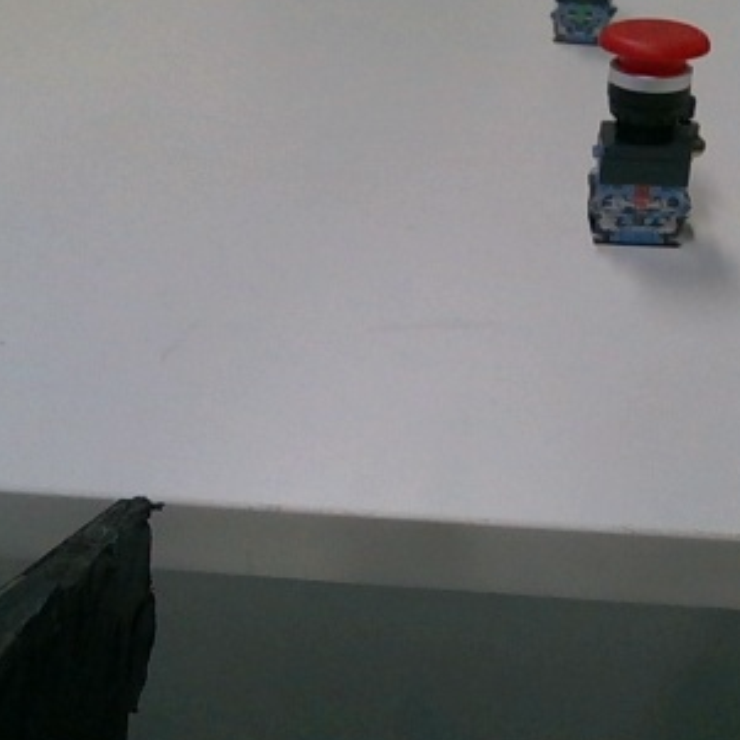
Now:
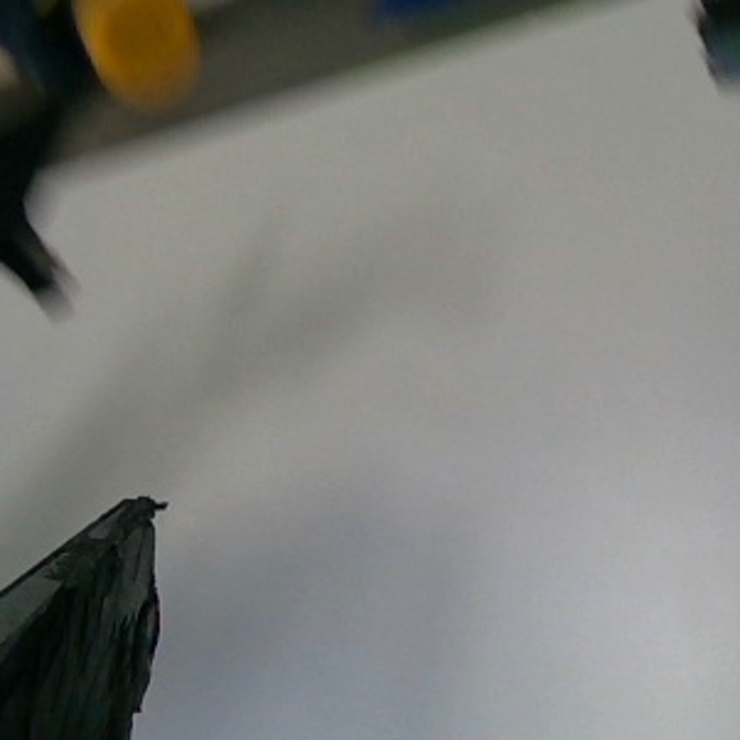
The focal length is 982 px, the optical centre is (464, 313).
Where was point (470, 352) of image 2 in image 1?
[257, 152]
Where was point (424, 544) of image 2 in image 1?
[155, 267]
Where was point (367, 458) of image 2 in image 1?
[116, 201]
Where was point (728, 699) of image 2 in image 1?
[440, 412]
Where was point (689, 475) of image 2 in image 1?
[451, 261]
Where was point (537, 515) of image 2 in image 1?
[286, 265]
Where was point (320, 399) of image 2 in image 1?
[81, 154]
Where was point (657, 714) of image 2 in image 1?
[363, 413]
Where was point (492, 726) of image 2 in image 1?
[181, 399]
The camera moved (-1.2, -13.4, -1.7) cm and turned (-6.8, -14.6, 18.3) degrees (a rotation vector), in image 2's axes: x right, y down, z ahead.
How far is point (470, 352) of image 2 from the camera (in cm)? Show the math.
In image 1: (257, 152)
Lens distortion: small
Corrected for the turn = (257, 152) rotated by (6.8, 14.6, -18.3) degrees = (446, 71)
Parallax in y = 71 - 352 = -281 px
Pixels from centre = 71 - 313 = -242 px
Depth = (focal length * move down - pixels from centre * move ahead) / parallax = (982 * (-13.4) - (-242) * (-1.7)) / (-281) = (-13158.8 - 411.4) / (-281) = -13570.2 / (-281) = 48.3 cm
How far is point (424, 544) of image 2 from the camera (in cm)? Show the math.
In image 1: (155, 267)
Lens distortion: small
Corrected for the turn = (155, 267) rotated by (6.8, 14.6, -18.3) degrees = (393, 212)
Parallax in y = 212 - 544 = -332 px
Pixels from centre = 212 - 313 = -101 px
Depth = (focal length * move down - pixels from centre * move ahead) / parallax = (982 * (-13.4) - (-101) * (-1.7)) / (-332) = (-13158.8 - 171.7) / (-332) = -13330.5 / (-332) = 40.2 cm
